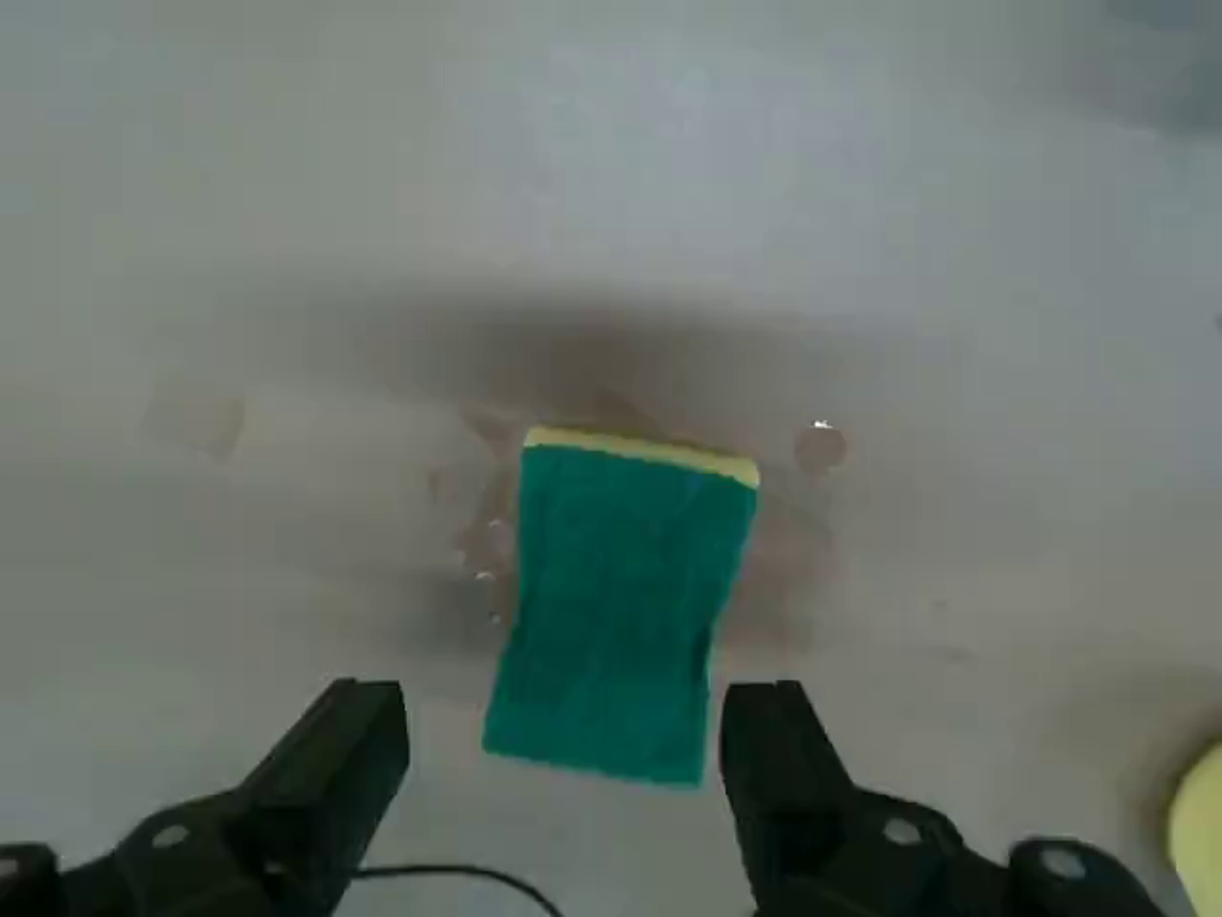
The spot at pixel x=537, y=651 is 27 millimetres above the table.
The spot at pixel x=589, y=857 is 0 millimetres above the table.
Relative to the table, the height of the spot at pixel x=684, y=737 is 33 millimetres.
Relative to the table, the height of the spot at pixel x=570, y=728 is 31 millimetres.
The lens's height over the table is 221 millimetres.
